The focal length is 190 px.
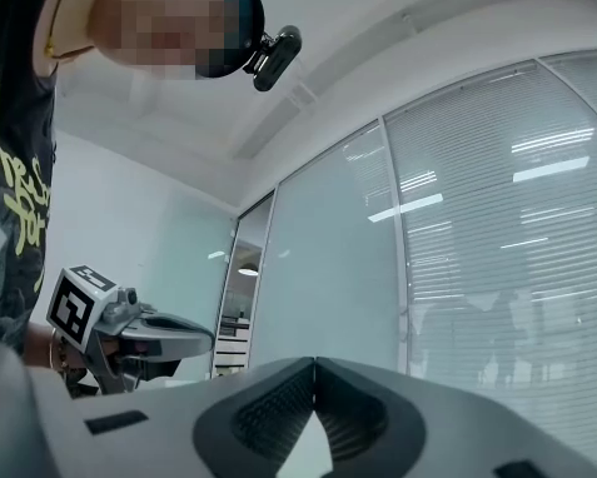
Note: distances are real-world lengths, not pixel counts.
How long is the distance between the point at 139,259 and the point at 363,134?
2.253 meters

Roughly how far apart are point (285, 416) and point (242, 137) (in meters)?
3.255

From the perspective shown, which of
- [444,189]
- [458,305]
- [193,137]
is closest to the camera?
[458,305]

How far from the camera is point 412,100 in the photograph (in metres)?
1.010

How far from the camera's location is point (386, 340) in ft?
1.876

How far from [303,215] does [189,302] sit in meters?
1.458

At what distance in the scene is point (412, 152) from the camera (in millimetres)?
859

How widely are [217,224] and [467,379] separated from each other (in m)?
2.470

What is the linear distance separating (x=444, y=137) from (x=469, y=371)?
100.4 centimetres

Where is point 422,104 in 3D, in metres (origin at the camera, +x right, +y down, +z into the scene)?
(0.752, -0.885, 0.949)

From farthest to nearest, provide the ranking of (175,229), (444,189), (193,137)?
(193,137), (175,229), (444,189)

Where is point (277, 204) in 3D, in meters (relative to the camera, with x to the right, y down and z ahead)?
(-0.190, -0.307, 1.690)

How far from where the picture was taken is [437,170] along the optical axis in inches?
27.75

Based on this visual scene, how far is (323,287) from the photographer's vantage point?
90.8 centimetres

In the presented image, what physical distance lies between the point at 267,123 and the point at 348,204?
88.84 inches

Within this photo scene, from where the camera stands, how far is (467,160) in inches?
24.02

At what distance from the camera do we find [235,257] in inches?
87.60

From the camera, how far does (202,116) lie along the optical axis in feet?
8.117

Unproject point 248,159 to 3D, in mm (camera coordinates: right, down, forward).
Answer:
(-819, -1303, 3012)

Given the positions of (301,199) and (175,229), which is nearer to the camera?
(301,199)

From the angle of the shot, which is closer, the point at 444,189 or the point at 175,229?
the point at 444,189

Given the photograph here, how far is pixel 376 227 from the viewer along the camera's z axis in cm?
83.7

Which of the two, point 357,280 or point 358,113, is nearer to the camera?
point 357,280
